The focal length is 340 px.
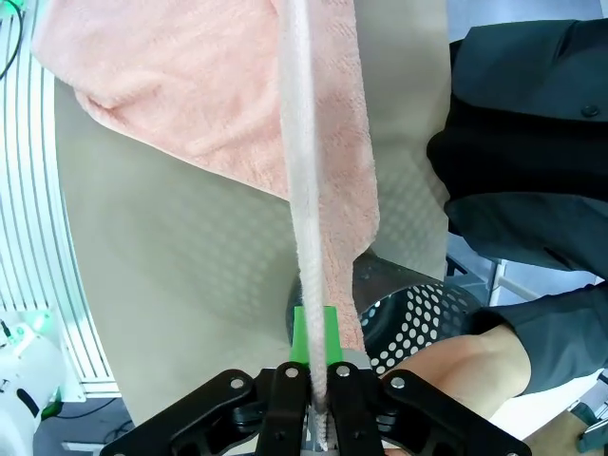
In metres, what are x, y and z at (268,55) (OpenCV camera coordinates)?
(-0.049, -0.238, 0.414)

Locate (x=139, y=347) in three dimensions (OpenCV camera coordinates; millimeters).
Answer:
(-258, 176, 471)

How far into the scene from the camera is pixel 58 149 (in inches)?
14.51

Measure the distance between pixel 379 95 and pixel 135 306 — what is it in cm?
47.5

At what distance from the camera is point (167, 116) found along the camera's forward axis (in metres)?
0.402

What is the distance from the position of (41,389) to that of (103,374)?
16.2 cm

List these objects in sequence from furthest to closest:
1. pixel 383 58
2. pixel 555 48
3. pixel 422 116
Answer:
pixel 422 116
pixel 383 58
pixel 555 48

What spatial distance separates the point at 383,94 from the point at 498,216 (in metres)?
0.247

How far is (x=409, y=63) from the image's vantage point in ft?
1.539

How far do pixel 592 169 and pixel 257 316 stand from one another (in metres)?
0.501

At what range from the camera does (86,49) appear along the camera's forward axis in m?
0.341

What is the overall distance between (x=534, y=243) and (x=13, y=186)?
884mm

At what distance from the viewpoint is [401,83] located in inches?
18.67

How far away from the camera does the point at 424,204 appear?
0.540 metres

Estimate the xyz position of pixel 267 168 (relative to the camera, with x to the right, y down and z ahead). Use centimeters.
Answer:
(-5.1, -8.8, 45.5)

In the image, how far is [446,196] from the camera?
0.547m

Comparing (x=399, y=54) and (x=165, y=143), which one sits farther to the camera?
(x=399, y=54)

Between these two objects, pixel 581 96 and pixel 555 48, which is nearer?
pixel 581 96

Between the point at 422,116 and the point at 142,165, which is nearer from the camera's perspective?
the point at 142,165

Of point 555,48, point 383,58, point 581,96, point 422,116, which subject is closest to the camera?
point 581,96

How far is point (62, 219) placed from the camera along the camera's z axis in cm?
52.0

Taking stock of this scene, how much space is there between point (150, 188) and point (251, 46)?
0.760 ft

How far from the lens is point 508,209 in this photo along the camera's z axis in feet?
1.396
